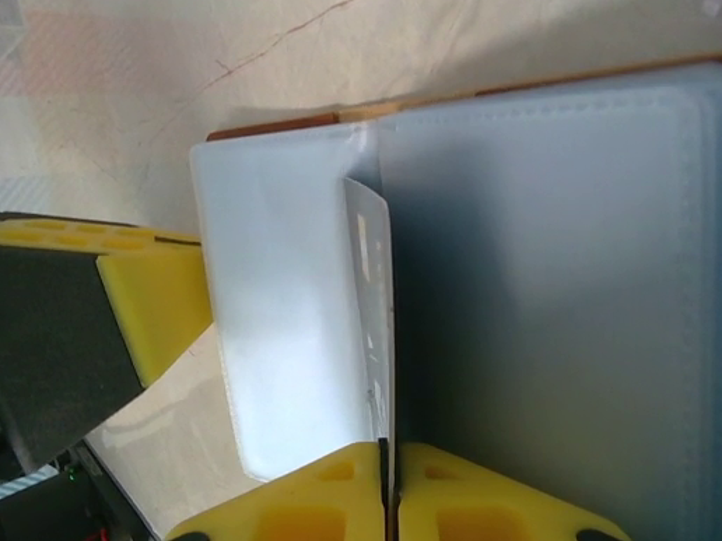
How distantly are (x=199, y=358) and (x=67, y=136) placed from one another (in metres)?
0.14

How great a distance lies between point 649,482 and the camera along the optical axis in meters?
0.07

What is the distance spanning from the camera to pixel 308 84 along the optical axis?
0.400 feet

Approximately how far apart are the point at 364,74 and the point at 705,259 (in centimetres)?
7.1

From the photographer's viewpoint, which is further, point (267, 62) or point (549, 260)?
point (267, 62)

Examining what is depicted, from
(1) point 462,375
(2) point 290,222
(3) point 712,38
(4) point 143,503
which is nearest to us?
(3) point 712,38

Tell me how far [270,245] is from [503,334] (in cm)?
6.5

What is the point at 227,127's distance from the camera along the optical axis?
154mm

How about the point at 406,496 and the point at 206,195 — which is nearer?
the point at 406,496

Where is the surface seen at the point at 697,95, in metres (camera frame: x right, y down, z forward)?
(0.038, -0.020, 0.060)

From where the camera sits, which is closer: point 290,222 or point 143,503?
point 290,222

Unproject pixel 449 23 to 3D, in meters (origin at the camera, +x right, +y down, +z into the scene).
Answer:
(0.015, -0.041, 0.090)

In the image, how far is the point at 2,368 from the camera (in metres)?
0.13

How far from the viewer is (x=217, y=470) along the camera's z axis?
23.0 cm

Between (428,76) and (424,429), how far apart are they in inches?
2.59

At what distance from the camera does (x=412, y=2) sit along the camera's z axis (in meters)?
0.09

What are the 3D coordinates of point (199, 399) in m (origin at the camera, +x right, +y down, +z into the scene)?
(-0.065, 0.052, 0.225)

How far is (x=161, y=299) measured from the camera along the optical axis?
0.467 ft

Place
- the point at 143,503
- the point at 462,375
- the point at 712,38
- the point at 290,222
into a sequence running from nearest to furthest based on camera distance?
the point at 712,38 → the point at 462,375 → the point at 290,222 → the point at 143,503

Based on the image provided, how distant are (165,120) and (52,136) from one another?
15.5 centimetres

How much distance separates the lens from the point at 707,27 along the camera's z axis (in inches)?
2.46

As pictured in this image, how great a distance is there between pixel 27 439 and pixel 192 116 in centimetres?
9.8

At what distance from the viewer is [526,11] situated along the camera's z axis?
7.9cm
